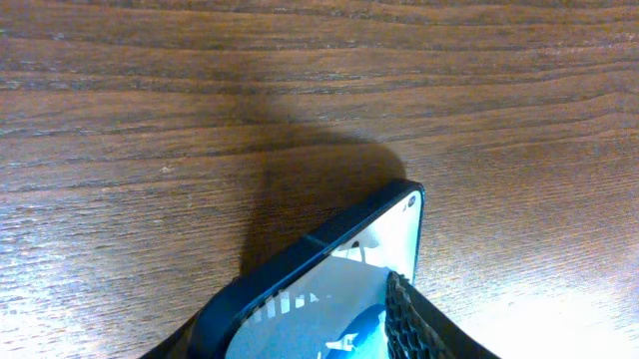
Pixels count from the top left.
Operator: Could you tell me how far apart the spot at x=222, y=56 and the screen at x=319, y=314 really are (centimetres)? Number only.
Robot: 6.6
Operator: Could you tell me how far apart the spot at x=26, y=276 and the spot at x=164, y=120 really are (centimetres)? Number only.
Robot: 5.1
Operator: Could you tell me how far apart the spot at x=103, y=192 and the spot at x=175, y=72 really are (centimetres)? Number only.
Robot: 3.3
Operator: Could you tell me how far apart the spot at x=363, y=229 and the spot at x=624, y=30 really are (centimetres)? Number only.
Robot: 11.6
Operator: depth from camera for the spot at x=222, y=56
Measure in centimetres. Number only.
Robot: 7.3
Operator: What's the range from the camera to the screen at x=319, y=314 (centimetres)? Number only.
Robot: 8.1
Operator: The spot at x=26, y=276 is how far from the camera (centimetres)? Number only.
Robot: 7.7
